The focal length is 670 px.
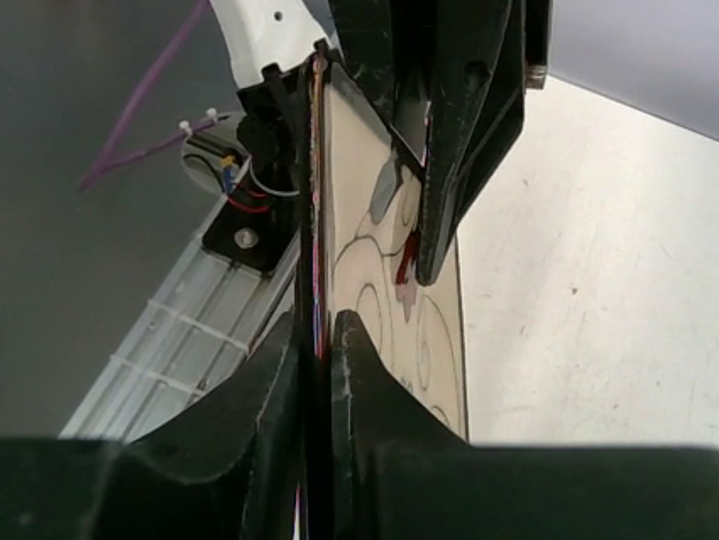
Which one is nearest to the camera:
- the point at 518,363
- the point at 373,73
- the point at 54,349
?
the point at 373,73

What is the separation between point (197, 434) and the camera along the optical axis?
0.08m

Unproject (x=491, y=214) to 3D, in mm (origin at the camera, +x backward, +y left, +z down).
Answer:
(-626, -124, -53)

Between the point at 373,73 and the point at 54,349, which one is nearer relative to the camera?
the point at 373,73

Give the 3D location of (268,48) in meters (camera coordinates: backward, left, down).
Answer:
(-0.468, 0.065, -0.158)

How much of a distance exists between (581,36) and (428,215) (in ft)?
1.97

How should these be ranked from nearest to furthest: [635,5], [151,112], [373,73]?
1. [373,73]
2. [151,112]
3. [635,5]

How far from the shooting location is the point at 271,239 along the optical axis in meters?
0.57

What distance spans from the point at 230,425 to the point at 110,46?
2.244 ft

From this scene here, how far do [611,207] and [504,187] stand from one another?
0.349 feet

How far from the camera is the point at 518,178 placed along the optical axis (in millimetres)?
651

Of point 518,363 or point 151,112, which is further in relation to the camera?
point 151,112

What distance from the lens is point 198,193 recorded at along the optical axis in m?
0.60

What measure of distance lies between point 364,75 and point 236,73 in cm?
30.0

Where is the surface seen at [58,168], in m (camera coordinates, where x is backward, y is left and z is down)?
(-0.593, 0.273, -0.092)

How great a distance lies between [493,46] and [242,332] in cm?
38.4

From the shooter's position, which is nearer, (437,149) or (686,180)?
(437,149)

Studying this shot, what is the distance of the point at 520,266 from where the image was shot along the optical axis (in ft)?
1.97

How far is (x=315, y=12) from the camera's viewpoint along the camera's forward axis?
74.0 centimetres

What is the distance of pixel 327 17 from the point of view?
0.74 m

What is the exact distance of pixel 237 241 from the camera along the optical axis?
1.864 feet

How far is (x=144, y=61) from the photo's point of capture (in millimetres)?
668
